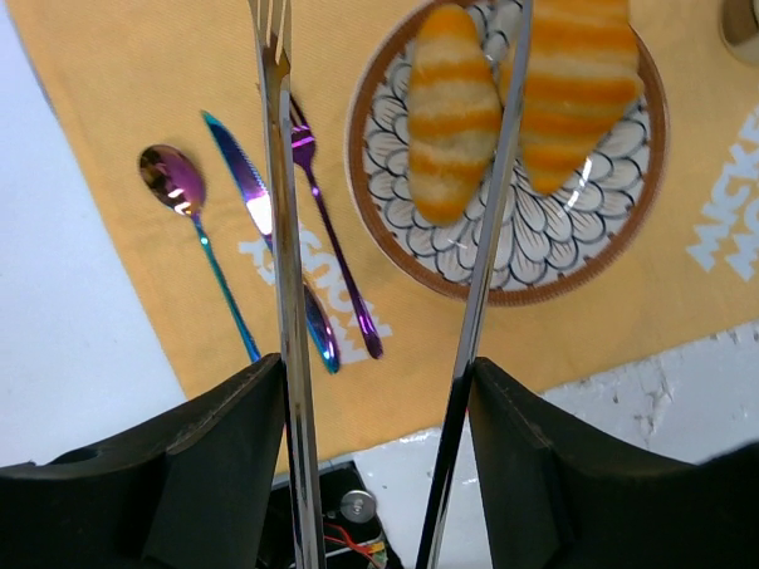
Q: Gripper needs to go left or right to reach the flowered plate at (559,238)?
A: right
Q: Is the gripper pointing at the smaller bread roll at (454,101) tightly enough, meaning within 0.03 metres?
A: Nope.
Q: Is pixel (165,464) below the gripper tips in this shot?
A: Yep.
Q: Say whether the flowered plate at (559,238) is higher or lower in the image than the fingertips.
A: Higher.
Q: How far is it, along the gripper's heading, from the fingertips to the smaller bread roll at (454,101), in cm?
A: 20.1
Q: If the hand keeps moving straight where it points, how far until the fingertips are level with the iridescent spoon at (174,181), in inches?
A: 8.2
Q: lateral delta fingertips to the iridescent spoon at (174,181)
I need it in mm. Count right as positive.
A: -154
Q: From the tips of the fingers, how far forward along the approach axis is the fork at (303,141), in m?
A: 0.235
